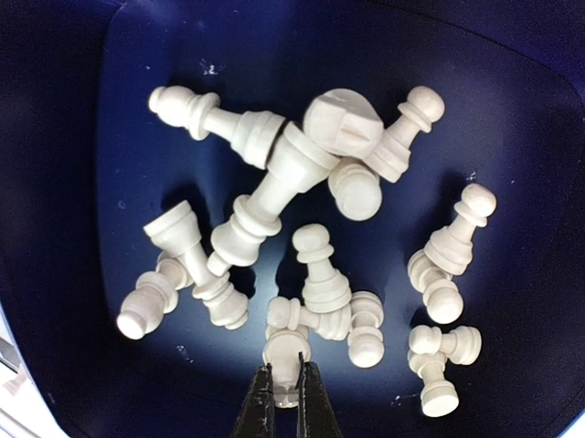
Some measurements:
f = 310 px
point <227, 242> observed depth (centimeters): 9.5
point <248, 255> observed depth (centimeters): 9.7
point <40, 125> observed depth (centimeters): 7.2
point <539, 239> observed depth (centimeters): 9.3
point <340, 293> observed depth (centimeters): 9.8
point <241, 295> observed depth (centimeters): 11.0
